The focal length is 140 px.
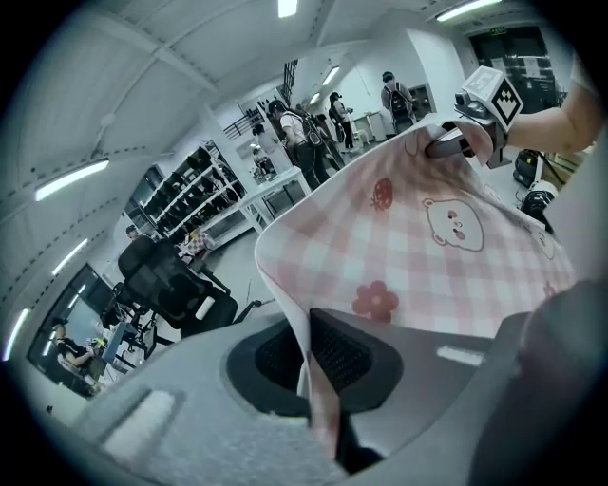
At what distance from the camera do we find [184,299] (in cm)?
88.5

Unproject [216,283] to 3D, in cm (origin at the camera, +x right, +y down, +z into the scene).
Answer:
(-64.0, 30.6, 90.1)

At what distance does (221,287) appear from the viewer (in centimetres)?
93.8

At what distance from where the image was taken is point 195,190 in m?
2.070

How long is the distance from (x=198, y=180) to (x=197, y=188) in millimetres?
147

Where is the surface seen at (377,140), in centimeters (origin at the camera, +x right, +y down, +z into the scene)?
(186.9, -262.3, 312.7)

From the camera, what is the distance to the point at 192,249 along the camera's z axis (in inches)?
79.72

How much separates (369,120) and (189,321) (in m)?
4.848

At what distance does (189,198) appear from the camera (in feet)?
6.989

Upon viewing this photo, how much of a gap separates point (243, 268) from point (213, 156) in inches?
74.60

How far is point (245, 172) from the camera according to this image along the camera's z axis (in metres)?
2.527

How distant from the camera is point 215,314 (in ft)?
2.529

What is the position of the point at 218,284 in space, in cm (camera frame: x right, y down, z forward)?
(-62.6, 31.5, 91.5)

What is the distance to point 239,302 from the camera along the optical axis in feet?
4.642

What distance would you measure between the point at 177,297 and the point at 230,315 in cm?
53.3

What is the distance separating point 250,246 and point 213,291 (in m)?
1.434

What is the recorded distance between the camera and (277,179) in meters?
1.447
